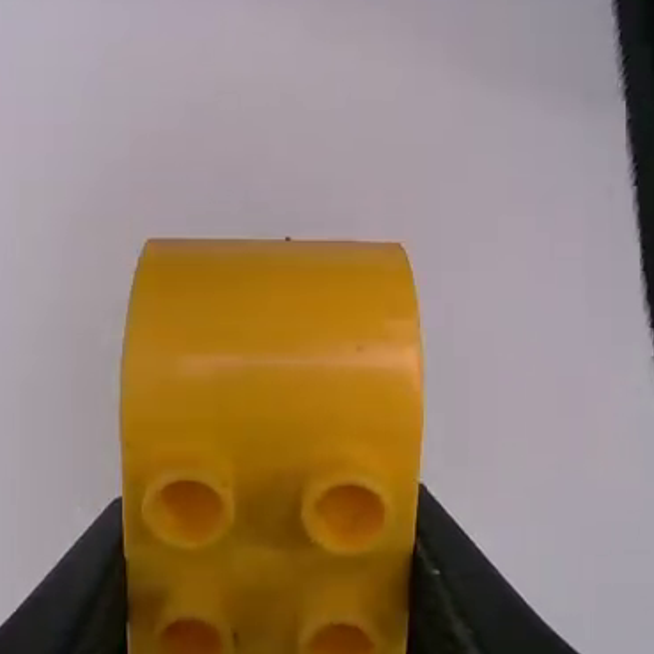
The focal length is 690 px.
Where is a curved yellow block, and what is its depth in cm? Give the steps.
Location: (272, 394)
Opposite edges: (123, 468), (419, 468)
Apparent size = 419 - 123 = 296 px
True size ~ 3.2 cm
Distance from the camera = focal length * true size / apparent size = 690 * 3.2 / 296 = 7.5 cm
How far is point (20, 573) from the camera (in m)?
0.252
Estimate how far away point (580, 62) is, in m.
0.384
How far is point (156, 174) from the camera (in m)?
0.339
